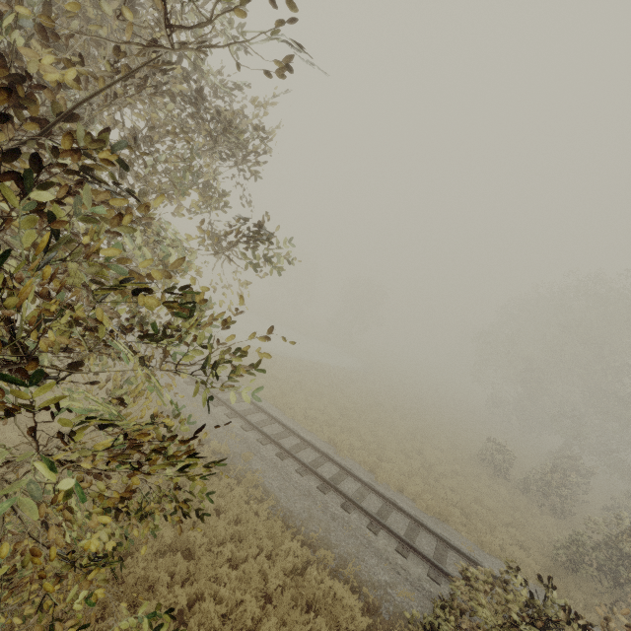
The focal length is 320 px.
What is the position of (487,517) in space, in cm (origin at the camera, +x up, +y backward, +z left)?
(-894, -1398, -763)

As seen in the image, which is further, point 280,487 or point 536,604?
point 280,487

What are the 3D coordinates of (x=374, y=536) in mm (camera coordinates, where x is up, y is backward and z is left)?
(-6813, -9711, -1806)

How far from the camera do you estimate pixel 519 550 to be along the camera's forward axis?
12.4m

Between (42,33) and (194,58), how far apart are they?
2143mm

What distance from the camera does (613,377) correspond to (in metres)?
23.0

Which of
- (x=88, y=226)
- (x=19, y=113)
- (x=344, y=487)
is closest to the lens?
(x=19, y=113)

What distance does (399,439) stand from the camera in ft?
65.1

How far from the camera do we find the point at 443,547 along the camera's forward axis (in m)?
10.4

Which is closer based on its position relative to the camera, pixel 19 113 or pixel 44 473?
pixel 44 473

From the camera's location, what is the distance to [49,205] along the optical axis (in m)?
3.61

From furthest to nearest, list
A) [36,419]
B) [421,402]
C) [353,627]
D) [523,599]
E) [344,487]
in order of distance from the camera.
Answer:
[421,402] > [344,487] > [36,419] > [353,627] > [523,599]

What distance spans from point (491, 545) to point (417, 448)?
7255 millimetres

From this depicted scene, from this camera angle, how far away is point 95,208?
1494 millimetres

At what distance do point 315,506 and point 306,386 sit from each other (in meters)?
10.9

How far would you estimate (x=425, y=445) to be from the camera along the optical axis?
1953 cm

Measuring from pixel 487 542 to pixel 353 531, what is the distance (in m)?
5.94

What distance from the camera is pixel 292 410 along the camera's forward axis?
53.3 feet

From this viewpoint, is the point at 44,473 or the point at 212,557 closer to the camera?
the point at 44,473

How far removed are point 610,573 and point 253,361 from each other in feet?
67.4

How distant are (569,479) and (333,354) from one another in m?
26.6
